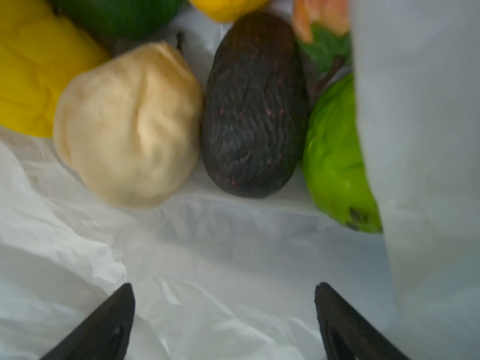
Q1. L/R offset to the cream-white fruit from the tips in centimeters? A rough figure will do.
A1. left 5 cm

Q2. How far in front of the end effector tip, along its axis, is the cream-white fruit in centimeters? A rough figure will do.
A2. 4 cm

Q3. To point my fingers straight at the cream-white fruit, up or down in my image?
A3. up

